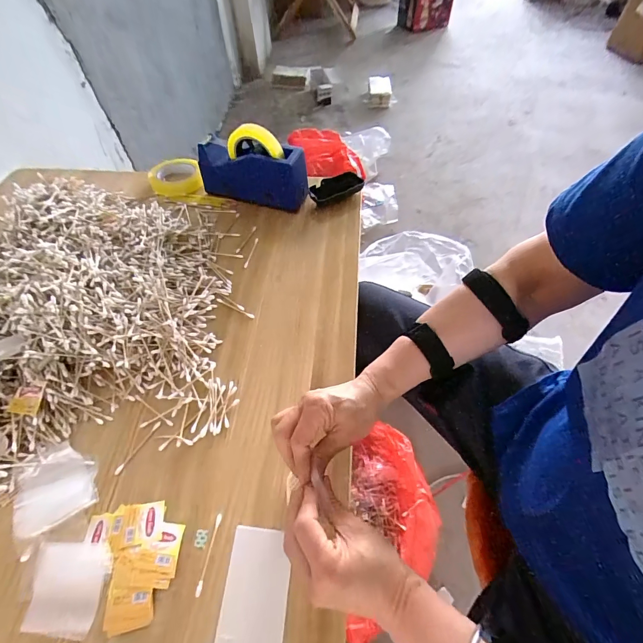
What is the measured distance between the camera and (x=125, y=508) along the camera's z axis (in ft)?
1.331

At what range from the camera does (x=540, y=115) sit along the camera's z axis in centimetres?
152.4

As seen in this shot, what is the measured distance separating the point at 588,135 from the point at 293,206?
1.527 meters

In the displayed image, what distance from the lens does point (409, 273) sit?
1.193 m

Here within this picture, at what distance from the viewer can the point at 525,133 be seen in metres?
1.538

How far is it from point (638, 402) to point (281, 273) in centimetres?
51.4

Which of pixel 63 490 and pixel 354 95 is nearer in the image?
pixel 63 490

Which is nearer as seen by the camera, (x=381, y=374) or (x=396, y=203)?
(x=381, y=374)

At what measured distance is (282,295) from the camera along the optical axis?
600mm

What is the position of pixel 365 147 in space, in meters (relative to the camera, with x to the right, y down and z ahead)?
(0.203, -0.795, 1.595)

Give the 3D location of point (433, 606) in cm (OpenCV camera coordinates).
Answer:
(8.9, 22.7, 27.8)

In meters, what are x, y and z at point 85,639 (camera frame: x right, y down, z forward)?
(-0.230, 0.310, 0.340)

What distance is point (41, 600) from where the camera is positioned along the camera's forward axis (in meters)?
0.356

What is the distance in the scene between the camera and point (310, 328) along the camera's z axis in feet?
1.824

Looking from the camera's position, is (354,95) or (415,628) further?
(354,95)

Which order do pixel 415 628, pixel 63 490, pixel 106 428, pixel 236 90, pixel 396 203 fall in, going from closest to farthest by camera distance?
pixel 415 628
pixel 63 490
pixel 106 428
pixel 396 203
pixel 236 90

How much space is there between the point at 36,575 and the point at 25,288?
36.5 cm

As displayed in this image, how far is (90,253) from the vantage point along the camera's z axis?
1.936 ft

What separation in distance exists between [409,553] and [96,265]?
788 mm

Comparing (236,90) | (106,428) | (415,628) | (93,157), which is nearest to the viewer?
(415,628)

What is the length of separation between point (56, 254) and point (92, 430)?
28.4 centimetres

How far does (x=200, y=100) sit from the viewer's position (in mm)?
1604

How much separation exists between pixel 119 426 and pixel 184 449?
10.1 cm
